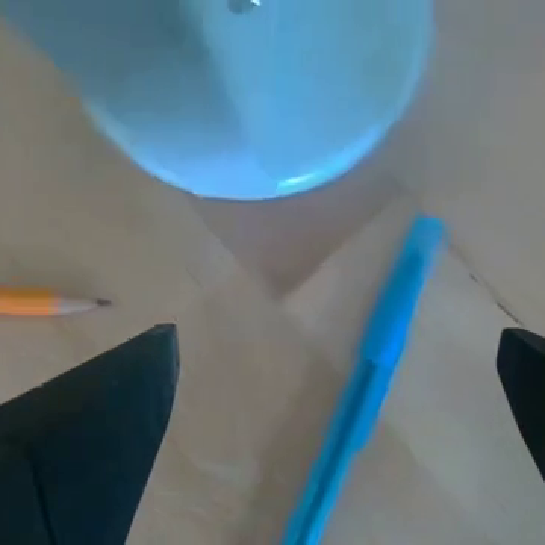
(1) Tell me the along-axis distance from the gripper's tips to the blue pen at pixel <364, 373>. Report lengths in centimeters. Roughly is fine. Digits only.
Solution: 2
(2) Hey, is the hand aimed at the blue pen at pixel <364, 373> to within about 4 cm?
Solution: Yes
